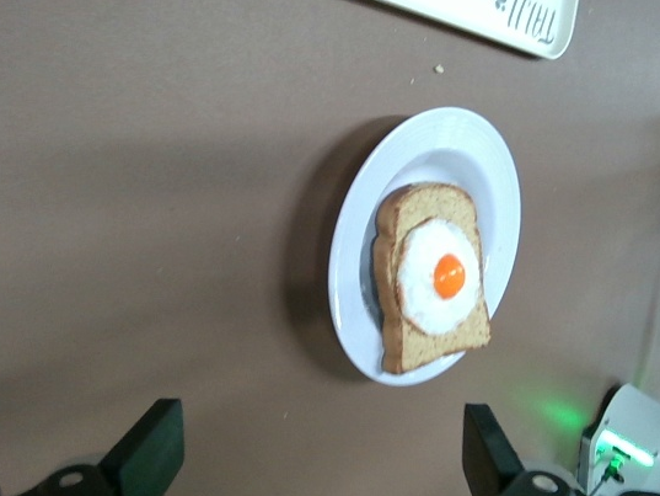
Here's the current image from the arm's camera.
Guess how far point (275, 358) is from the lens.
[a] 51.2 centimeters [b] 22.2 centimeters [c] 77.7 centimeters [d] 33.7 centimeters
d
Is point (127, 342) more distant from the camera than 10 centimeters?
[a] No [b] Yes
b
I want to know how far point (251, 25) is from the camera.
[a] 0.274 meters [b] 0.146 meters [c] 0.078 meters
a
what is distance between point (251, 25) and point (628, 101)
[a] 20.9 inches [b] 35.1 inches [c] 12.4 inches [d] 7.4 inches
a
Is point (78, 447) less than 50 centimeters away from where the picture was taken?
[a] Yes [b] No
a
